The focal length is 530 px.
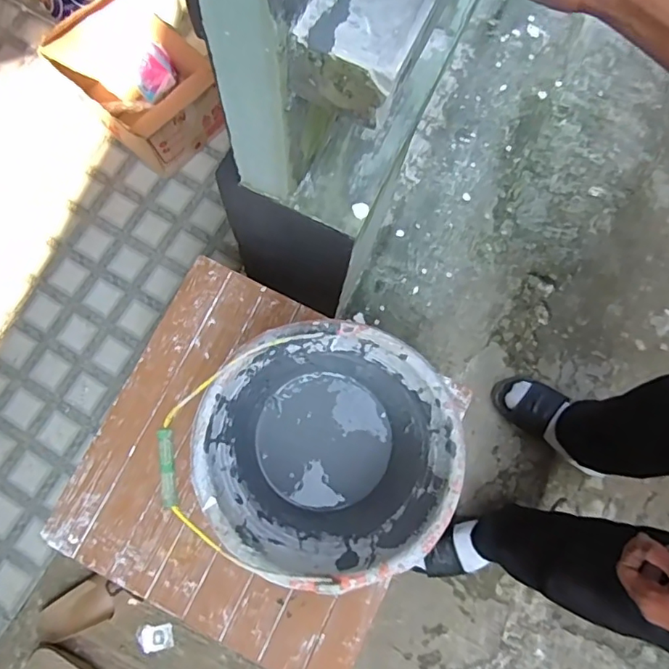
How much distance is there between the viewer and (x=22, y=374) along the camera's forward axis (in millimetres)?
1193

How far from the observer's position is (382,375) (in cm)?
66.4

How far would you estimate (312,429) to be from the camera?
74.9 centimetres

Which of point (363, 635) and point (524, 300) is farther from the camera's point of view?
point (524, 300)

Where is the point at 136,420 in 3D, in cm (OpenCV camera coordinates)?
(-28.1, 12.2, 74.5)

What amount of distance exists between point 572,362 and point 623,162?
54.5 cm

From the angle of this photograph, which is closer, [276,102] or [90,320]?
[276,102]

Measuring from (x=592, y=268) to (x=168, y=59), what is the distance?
3.837 feet

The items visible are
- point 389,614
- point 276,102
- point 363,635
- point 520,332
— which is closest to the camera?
point 276,102

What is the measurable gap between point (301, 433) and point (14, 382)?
82.0 cm

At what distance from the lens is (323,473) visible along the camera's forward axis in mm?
736

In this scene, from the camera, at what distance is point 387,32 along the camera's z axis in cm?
42.8

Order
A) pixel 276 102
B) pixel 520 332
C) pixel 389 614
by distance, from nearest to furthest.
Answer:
pixel 276 102 → pixel 389 614 → pixel 520 332

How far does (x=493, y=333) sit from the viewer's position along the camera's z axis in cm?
125.4

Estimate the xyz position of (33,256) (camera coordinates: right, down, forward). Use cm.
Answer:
(-73.2, -19.0, 124.8)

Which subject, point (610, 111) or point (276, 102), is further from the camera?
point (610, 111)

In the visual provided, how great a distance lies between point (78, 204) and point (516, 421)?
46.24 inches

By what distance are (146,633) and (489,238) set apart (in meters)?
1.169

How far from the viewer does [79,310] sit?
1.225 m

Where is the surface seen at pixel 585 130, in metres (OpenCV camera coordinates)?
(0.650, -0.530, 1.380)

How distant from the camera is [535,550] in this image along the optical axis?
88.1 cm

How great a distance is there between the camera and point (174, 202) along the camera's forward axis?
1.278 meters

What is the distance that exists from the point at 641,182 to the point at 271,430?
1.179 m
